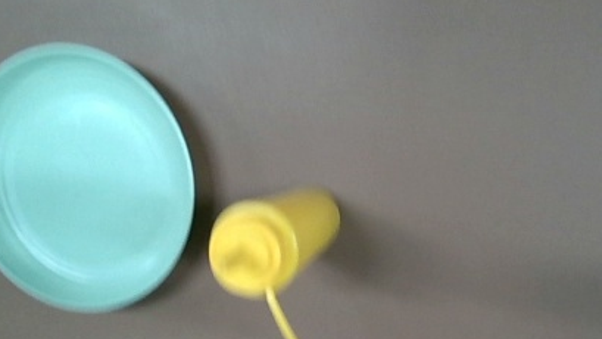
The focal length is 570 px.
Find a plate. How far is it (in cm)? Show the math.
Location: (78, 180)
Endpoints: (14, 54), (137, 300)
Size in the image = sqrt((137 - 14)^2 + (300 - 54)^2) = 275 px
Physical size: about 20.2 cm
Depth = focal length * physical size / size in the image = 570 * 20.2 / 275 = 41.9 cm
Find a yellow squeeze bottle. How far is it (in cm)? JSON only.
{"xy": [265, 239], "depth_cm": 28.0}
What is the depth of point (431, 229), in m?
0.409
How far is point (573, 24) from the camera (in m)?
0.365
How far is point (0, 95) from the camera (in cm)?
43.5
